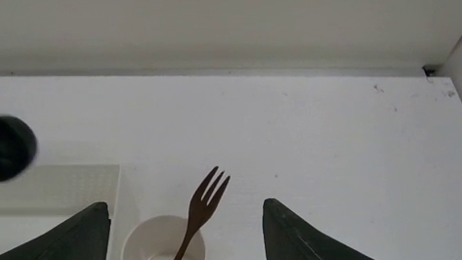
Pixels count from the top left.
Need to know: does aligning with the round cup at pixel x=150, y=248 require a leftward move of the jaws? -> Yep
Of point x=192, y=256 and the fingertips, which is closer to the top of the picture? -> The fingertips
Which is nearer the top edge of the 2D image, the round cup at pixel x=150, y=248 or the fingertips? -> The fingertips
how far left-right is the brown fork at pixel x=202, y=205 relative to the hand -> Right by 0.9 centimetres
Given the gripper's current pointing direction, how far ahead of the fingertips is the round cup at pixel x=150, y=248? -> 10.5 centimetres
